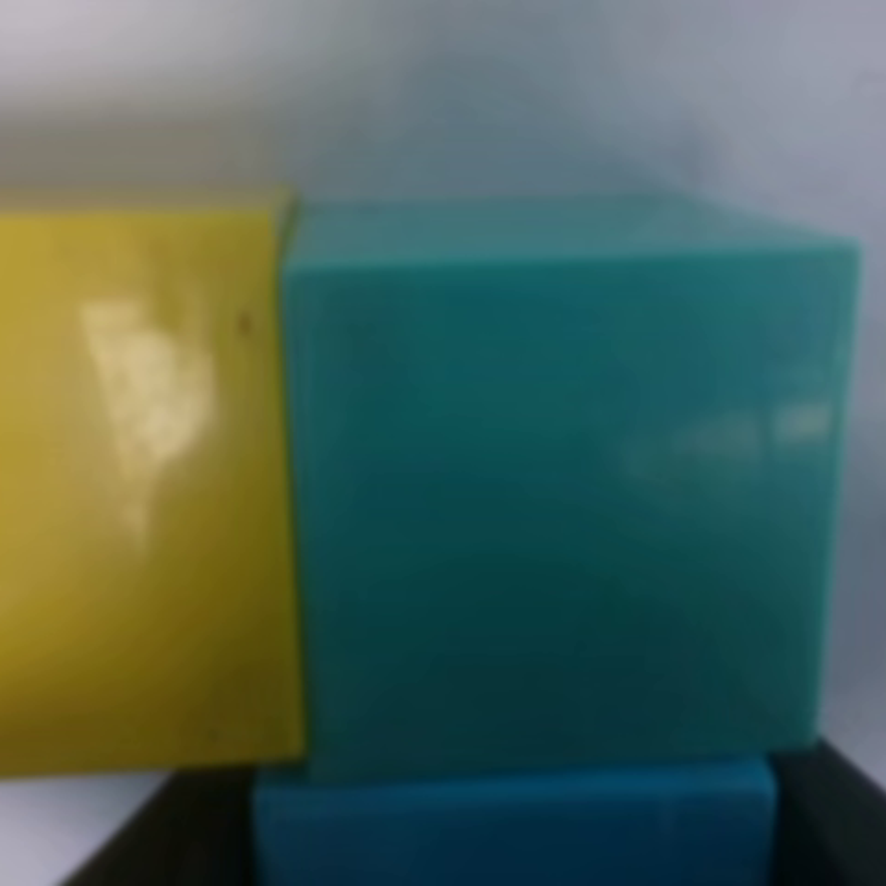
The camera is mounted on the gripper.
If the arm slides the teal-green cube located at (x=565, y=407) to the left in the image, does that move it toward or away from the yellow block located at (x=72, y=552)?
toward

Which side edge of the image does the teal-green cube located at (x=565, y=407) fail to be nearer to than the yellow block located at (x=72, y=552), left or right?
left

